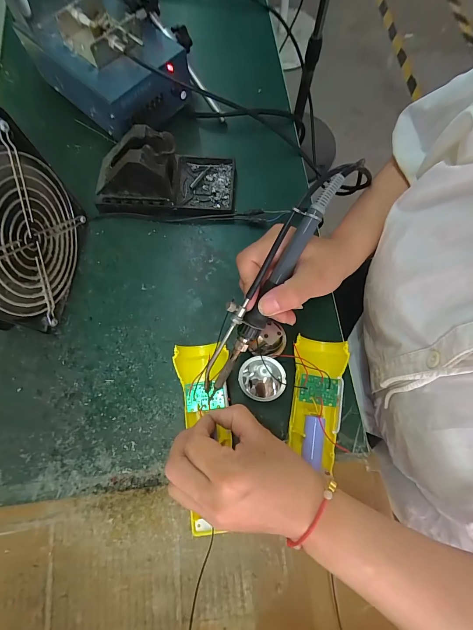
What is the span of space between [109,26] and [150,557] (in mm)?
477

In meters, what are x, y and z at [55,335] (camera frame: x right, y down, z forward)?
(-0.186, 0.021, 0.312)

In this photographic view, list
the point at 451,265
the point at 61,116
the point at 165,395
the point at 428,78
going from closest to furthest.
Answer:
the point at 451,265 → the point at 165,395 → the point at 61,116 → the point at 428,78

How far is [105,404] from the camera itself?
29.8cm

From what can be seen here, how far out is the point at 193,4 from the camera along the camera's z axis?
39.7cm

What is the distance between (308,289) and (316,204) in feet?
0.217

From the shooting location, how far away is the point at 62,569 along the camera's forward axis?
0.830 ft

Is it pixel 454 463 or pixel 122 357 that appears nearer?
pixel 454 463

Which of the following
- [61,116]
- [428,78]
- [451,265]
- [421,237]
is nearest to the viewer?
[451,265]

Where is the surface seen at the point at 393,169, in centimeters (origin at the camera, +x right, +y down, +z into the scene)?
(16.1, -14.9, 31.0)

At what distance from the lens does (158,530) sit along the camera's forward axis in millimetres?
264

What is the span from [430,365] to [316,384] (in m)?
0.093

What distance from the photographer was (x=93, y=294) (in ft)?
1.071

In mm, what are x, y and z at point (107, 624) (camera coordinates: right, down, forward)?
(-103, 249, 244)

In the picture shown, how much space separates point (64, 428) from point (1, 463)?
0.198 ft

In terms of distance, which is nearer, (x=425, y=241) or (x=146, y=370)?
(x=425, y=241)

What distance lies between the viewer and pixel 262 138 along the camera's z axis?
1.272 feet

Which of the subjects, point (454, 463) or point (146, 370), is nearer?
point (454, 463)

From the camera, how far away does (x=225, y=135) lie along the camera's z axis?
393mm

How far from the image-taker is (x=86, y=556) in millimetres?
256

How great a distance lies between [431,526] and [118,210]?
48.2 centimetres

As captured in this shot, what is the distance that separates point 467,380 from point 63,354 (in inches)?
13.57

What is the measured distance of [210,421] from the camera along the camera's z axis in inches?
9.98
